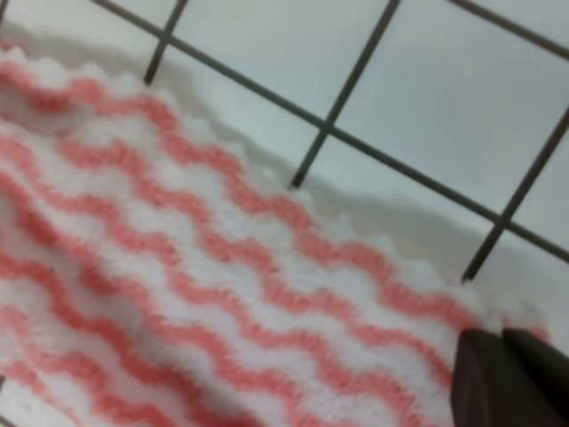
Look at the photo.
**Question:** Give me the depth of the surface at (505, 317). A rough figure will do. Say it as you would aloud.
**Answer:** Fourteen centimetres

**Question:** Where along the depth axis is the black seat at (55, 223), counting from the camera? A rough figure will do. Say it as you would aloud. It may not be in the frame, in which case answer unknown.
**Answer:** unknown

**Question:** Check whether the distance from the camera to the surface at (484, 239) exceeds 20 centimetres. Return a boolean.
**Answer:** False

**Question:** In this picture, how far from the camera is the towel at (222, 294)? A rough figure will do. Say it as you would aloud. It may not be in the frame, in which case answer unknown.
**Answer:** Fourteen centimetres

